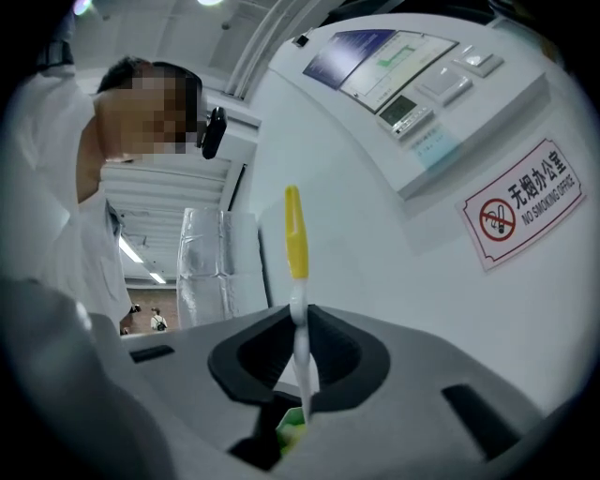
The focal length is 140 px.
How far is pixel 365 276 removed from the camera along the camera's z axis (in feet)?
0.965

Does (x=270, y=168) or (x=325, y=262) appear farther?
(x=270, y=168)

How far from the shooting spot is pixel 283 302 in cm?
53.0

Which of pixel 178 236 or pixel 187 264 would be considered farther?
pixel 178 236

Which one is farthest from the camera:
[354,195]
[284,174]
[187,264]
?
[284,174]

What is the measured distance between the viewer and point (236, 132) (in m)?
0.943

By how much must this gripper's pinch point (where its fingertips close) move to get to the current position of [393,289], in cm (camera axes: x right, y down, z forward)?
(18.9, 5.3, 13.6)

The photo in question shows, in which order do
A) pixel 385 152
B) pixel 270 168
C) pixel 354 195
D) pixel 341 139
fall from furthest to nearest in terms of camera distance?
pixel 270 168
pixel 341 139
pixel 354 195
pixel 385 152

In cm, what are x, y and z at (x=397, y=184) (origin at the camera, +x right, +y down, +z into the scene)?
(16.8, -9.0, 21.1)

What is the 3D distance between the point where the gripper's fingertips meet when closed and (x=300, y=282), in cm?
1.7

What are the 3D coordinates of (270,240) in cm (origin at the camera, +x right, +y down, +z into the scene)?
(-14.8, 2.2, 66.1)

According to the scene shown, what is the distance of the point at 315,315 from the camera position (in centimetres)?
9.0

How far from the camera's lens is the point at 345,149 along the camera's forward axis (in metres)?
0.359

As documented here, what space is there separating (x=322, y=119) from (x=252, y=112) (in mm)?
1093

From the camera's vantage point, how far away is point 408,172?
0.639 feet

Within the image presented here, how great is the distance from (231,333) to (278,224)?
0.565 meters

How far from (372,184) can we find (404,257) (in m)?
0.175

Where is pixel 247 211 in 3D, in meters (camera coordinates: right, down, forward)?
(-0.415, -0.186, 1.025)

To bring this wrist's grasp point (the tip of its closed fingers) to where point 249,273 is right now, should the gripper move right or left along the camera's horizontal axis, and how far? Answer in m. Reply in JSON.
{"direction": "left", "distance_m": 0.225}

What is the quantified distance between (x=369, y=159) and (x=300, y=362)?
389 mm

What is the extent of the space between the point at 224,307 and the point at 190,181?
1644 mm

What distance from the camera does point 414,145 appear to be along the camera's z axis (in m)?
0.180

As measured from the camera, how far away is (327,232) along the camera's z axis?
393mm

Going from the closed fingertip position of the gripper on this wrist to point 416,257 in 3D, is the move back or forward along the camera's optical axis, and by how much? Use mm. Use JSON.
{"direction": "forward", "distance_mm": 109}

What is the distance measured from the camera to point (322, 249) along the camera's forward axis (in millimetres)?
401

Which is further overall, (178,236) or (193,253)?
(178,236)

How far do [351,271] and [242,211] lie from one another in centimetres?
105.4
